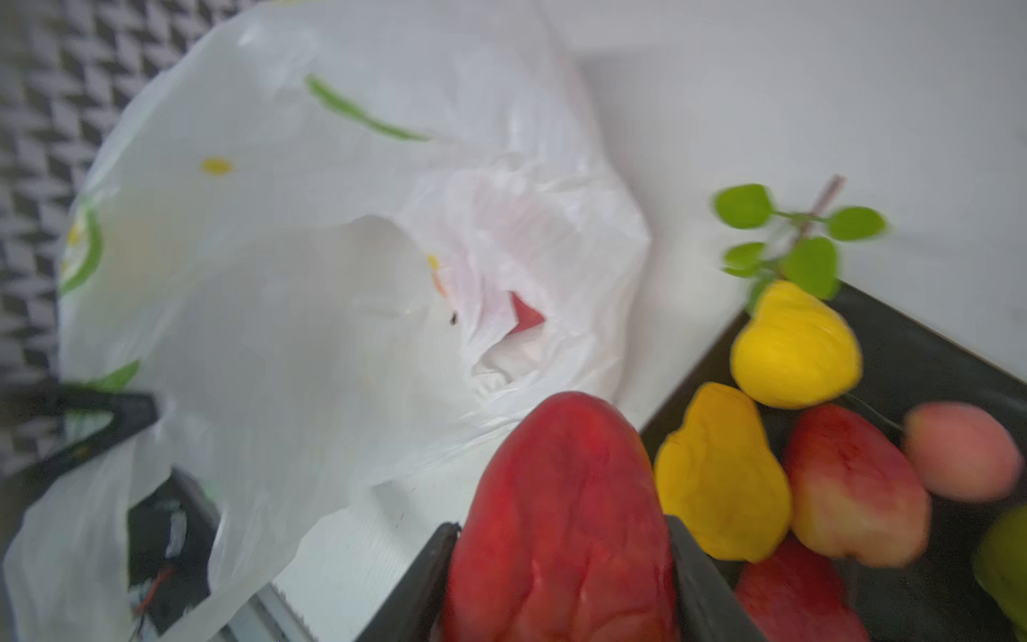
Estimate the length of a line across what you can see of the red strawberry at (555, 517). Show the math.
Physical span ~ 4.2 cm
Endpoints: (468, 517), (665, 517)
Apparent span = 665 - 468 = 197 px
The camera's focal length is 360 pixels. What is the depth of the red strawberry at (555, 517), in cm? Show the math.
Distance = focal length * physical span / apparent span = 360 * 4.2 / 197 = 7.7 cm
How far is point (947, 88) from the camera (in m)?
0.25
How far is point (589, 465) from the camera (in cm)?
8.2
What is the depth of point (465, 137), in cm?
18.8
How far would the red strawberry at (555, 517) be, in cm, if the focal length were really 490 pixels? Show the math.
Distance = focal length * physical span / apparent span = 490 * 4.2 / 197 = 10.4 cm
